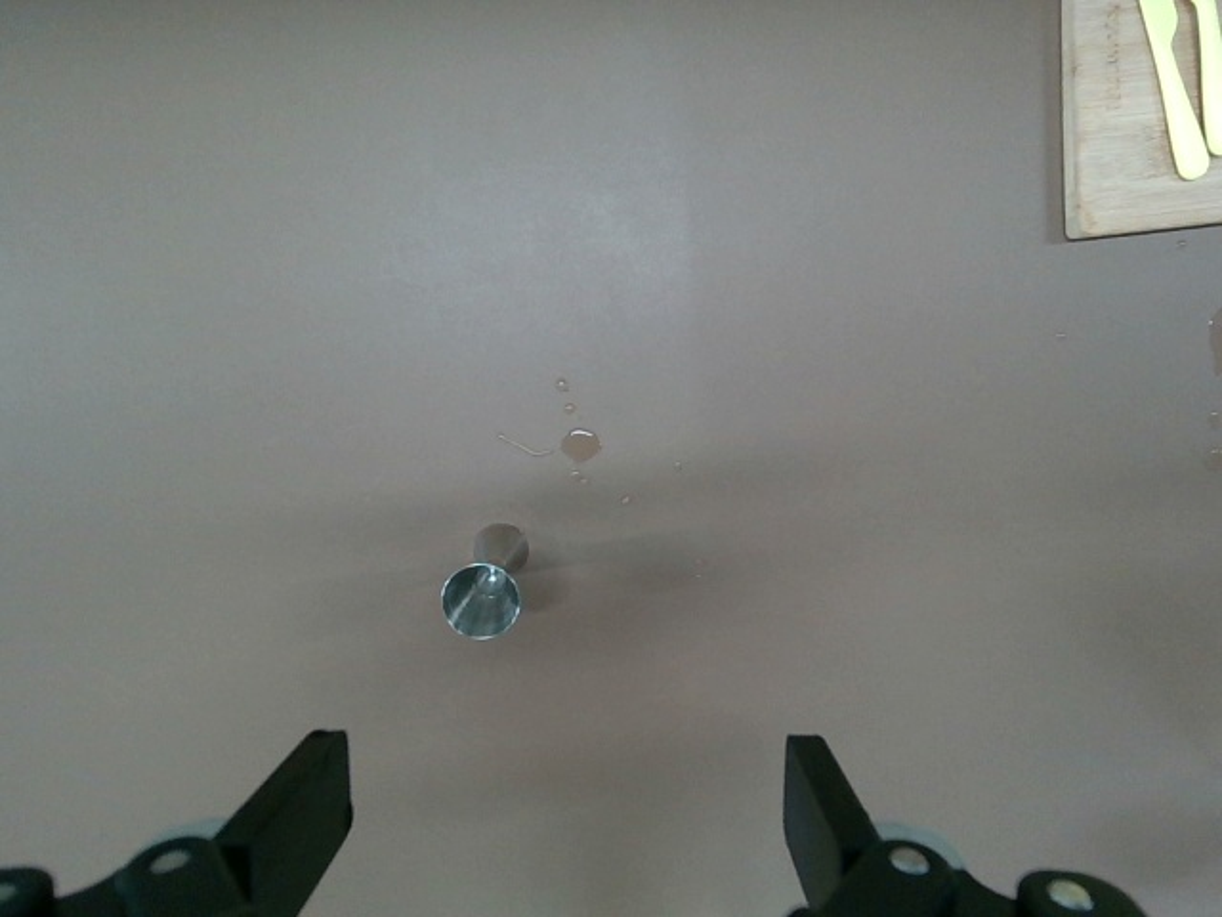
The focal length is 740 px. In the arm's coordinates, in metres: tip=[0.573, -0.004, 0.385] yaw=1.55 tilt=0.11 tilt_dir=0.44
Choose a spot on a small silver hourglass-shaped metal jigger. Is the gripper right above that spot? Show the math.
Small silver hourglass-shaped metal jigger: pixel (482, 600)
Going straight down, the gripper lands at: (577, 450)
Offset right in the picture ≈ -0.061 m
Offset up in the picture ≈ -0.075 m
Picture right, in the arm's axes = (cos(yaw), sin(yaw)) = (cos(1.55), sin(1.55)) = (0.021, 1.000)
Picture up, in the arm's axes = (-sin(yaw), cos(yaw)) = (-1.000, 0.021)
Move = offset right × picture right + offset up × picture up = -0.061 × (0.021, 1.000) + (-0.075) × (-1.000, 0.021) = (0.074, -0.063) m
New position = tip + move = (0.573, -0.004) + (0.074, -0.063) = (0.647, -0.067) m
Distance to move = √(0.074² + (-0.063)²) = 0.097 m
Lined up (within 0.02 m)? 0.097 ≥ 0.02, so no
